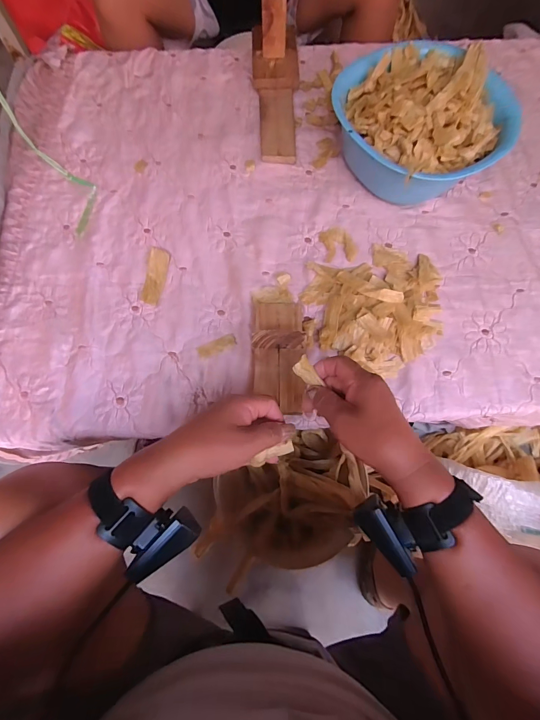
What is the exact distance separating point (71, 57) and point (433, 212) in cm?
76.0

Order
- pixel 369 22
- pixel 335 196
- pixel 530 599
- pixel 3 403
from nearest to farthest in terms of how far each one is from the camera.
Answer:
pixel 530 599 < pixel 3 403 < pixel 335 196 < pixel 369 22

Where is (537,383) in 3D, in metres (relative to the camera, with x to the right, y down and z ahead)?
(0.387, 0.033, 0.496)

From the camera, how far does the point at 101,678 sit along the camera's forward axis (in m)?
0.344

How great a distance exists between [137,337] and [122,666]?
1.278 ft

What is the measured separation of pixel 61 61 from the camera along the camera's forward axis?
0.665 metres

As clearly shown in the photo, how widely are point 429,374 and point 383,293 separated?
0.446 feet

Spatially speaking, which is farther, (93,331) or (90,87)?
(90,87)

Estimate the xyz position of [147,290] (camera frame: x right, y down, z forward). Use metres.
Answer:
(-0.187, -0.106, 0.523)

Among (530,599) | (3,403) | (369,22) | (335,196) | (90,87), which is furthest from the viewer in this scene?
(369,22)

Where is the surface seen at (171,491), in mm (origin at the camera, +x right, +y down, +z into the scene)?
(-87, 116, 304)

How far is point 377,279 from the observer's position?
523 millimetres

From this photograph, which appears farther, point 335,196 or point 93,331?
point 335,196

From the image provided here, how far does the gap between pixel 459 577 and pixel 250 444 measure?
0.666 feet

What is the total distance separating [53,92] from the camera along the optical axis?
648 millimetres

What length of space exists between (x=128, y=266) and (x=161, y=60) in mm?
468

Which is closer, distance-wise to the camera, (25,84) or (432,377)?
(432,377)

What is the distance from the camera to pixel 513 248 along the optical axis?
0.565 metres

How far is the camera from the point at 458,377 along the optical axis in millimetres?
496

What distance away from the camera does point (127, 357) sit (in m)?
0.498

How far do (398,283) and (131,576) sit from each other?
0.496m

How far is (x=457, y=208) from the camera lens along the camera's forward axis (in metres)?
0.585

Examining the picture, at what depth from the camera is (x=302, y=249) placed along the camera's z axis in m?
0.559
